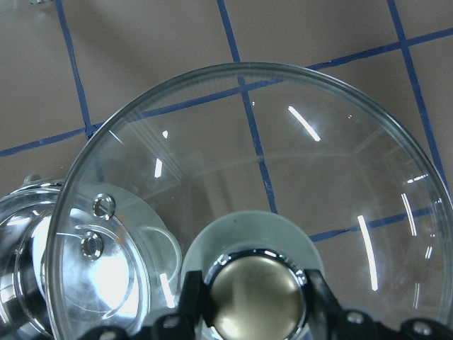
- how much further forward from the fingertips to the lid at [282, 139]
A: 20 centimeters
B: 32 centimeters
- B
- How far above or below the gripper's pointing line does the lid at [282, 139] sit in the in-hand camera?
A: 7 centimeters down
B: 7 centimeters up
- B
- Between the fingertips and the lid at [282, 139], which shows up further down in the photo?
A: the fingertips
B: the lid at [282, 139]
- A
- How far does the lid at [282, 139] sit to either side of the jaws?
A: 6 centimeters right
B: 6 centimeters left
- A
